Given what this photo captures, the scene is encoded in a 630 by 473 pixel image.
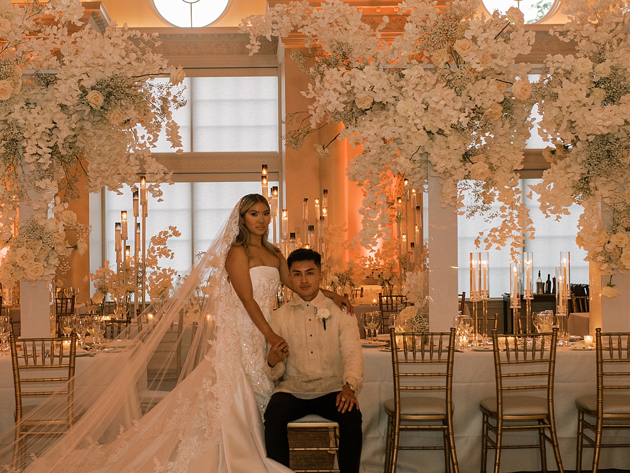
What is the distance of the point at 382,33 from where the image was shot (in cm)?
1398

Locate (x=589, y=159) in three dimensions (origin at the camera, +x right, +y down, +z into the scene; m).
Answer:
(2.05, -0.58, 6.38)

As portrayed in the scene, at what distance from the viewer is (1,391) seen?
19.5 ft

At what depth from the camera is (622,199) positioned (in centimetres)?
647

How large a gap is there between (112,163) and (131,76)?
723mm

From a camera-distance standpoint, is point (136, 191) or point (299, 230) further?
point (299, 230)

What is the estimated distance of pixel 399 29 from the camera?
535 inches

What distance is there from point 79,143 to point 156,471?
289 cm

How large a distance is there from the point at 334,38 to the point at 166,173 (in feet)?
6.06

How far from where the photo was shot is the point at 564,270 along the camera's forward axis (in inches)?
280

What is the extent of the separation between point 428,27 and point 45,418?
3.87m

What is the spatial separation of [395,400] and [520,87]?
2.41m

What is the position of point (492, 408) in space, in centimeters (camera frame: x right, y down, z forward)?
(124, 121, 592)

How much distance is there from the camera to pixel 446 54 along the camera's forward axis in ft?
20.3

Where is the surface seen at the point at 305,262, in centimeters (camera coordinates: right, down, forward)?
(-7, 17, 538)

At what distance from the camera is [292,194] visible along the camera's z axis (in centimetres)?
1383

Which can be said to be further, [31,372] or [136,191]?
[136,191]

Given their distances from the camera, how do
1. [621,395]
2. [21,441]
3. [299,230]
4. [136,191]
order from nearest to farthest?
[21,441], [621,395], [136,191], [299,230]

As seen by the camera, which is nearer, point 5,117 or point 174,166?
point 5,117

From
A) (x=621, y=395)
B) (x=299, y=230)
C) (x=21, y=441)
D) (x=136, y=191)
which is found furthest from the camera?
(x=299, y=230)

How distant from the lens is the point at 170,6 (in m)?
15.0

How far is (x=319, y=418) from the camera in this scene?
5.38 m

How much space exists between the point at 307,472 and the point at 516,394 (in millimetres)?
1628
